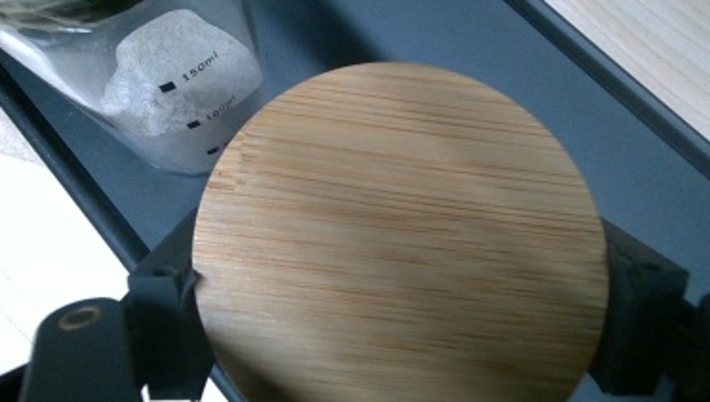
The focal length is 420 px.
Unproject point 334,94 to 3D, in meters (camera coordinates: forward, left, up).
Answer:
(0.063, 0.003, 0.016)

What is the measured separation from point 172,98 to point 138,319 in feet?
0.202

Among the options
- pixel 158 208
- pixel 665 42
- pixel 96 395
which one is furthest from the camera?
pixel 665 42

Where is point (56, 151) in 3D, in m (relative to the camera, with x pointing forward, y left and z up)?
(0.152, 0.113, 0.019)

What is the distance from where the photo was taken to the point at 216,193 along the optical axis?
0.196 feet

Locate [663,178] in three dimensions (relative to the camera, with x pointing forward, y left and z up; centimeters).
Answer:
(17.0, -12.6, 0.9)

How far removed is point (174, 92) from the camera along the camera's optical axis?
0.102m

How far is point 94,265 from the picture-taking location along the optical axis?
16.1cm

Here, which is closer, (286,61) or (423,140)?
(423,140)

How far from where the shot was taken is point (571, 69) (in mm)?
180

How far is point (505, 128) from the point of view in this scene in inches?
2.51

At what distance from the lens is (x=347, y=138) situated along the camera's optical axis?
0.062 m

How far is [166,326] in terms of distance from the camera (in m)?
0.064

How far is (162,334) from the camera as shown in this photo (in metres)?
0.064

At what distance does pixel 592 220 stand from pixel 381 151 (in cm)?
3.3

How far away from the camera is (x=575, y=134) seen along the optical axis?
0.569ft

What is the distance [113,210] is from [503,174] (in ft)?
0.471

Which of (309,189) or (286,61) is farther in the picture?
(286,61)

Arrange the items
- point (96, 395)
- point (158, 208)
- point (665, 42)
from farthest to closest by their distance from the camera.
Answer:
point (665, 42), point (158, 208), point (96, 395)

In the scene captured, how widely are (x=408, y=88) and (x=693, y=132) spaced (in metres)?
0.168

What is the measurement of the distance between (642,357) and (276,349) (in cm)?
5.6

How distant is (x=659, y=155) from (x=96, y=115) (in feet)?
0.681

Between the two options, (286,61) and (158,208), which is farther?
(286,61)
